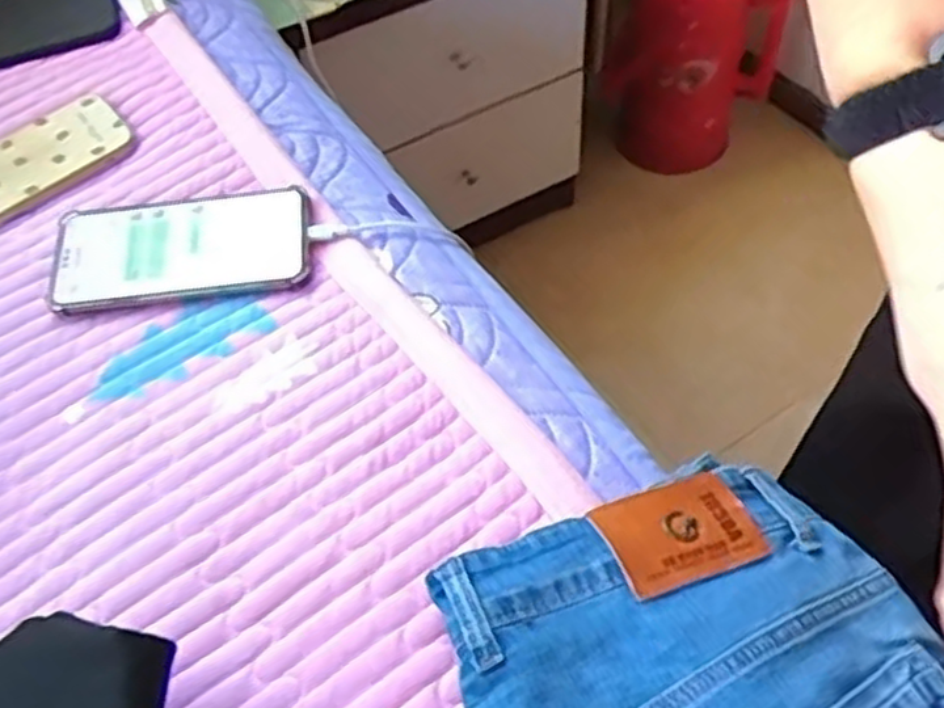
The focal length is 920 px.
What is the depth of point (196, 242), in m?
0.574
